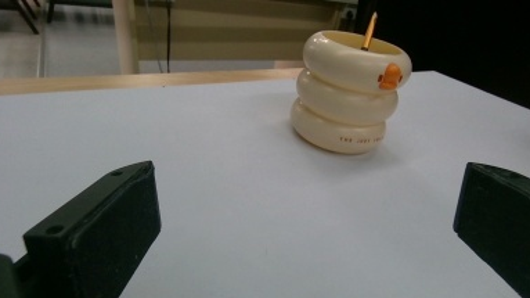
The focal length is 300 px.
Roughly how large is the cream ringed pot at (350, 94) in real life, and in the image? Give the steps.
Physical size ≈ 12.8 cm
Edge pixels: (319, 147), (367, 35)
Size in the image = √((367 - 319)² + (147 - 35)²) = 122 px
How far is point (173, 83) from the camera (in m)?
0.431
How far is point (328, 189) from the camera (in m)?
0.247
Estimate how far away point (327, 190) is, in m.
0.246
